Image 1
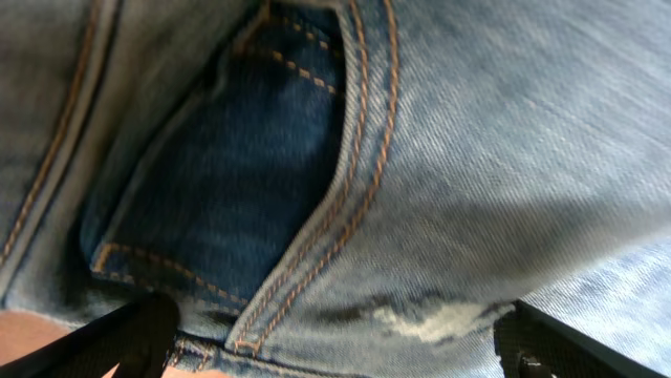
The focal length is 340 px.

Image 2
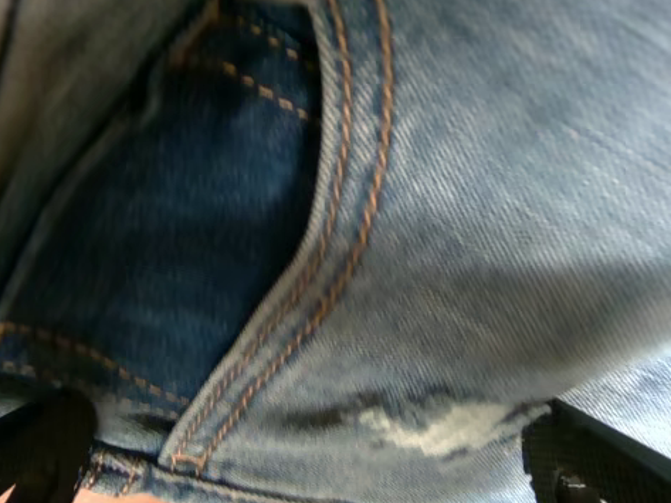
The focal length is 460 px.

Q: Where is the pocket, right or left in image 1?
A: left
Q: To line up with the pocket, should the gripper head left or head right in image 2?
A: left
